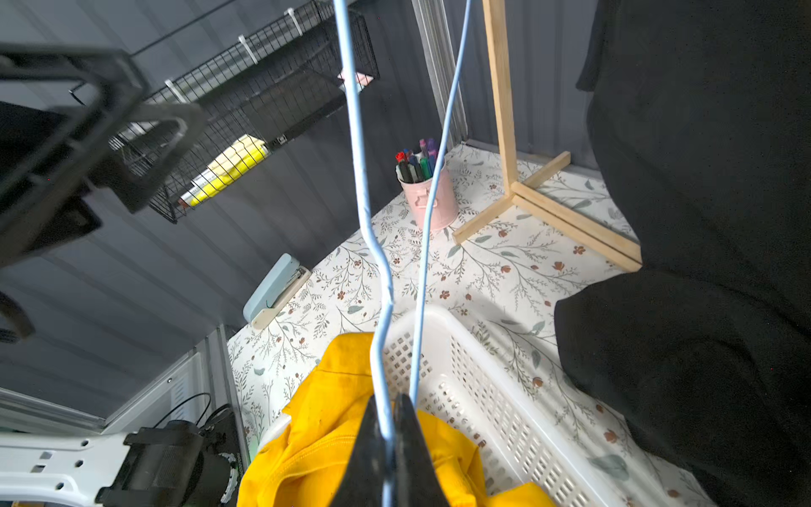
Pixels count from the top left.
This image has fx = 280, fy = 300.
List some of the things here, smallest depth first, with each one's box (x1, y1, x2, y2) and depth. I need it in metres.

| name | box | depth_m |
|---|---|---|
| yellow cloth | [238, 333, 554, 507] | 0.255 |
| white plastic basket | [384, 305, 622, 507] | 0.359 |
| wooden stand | [453, 0, 642, 271] | 0.378 |
| pink pen holder | [400, 169, 458, 232] | 0.542 |
| blue stapler | [243, 254, 311, 330] | 0.586 |

